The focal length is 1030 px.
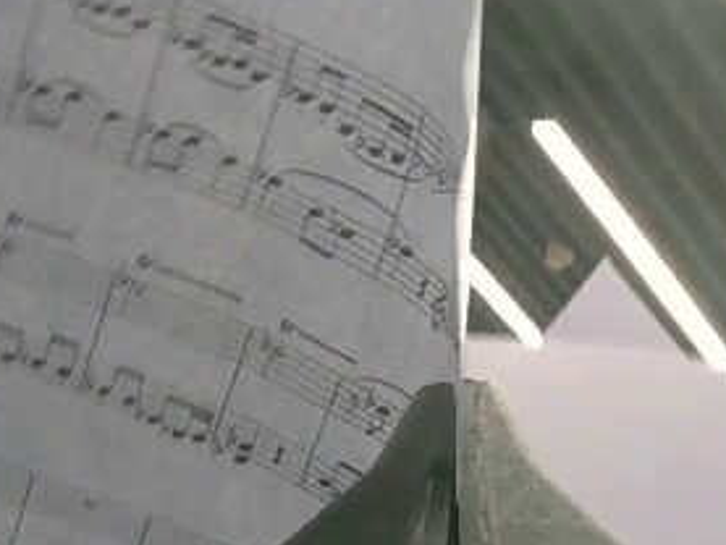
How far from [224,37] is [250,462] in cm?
6.7

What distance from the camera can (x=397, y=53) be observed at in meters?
0.164

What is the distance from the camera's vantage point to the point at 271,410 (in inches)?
6.61

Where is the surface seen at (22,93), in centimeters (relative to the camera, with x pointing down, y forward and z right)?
(-2.8, 16.5, -5.3)

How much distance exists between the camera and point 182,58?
164 mm

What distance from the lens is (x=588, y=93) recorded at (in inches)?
120.81

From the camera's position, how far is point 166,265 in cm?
16.7

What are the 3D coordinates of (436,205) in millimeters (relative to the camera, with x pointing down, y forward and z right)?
(-11, 164, 12)

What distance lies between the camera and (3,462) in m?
0.169

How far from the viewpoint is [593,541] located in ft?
0.285

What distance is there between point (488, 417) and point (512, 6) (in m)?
2.996

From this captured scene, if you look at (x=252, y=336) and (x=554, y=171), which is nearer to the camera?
(x=252, y=336)

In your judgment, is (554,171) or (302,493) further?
(554,171)

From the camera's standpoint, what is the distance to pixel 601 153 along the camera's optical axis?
322.8cm

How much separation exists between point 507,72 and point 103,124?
3.118 m

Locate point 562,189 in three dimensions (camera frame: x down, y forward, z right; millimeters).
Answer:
(-273, 3363, 662)

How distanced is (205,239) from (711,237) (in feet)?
10.743

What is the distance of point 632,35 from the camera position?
281.9 centimetres

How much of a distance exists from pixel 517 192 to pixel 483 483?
134.92 inches

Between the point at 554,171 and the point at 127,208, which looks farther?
the point at 554,171

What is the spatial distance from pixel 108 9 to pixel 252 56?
0.92 inches
